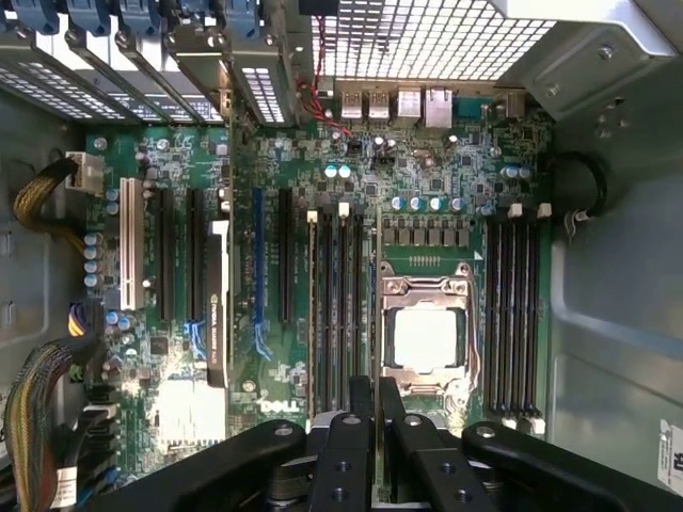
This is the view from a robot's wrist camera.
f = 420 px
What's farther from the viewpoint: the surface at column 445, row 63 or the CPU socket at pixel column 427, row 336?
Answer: The CPU socket at pixel column 427, row 336
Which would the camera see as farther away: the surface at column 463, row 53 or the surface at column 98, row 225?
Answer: The surface at column 98, row 225
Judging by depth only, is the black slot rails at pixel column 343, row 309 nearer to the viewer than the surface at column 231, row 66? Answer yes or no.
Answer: No
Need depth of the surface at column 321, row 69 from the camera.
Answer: ~23.8cm
